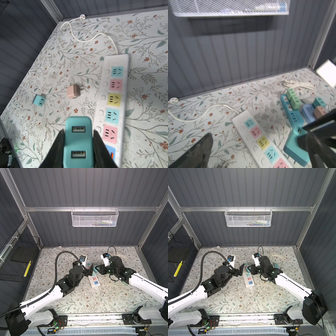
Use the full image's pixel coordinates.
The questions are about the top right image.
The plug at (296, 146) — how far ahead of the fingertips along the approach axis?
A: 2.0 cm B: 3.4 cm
B

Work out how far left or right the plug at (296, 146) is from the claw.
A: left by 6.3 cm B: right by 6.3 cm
B

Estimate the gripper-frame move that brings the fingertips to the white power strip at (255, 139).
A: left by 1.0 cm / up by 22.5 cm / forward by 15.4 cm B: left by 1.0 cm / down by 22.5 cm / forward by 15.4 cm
B

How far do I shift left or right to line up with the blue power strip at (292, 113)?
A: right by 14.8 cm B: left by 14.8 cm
A

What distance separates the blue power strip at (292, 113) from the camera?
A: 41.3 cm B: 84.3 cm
A

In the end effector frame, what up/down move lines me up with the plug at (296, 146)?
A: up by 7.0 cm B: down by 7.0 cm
B

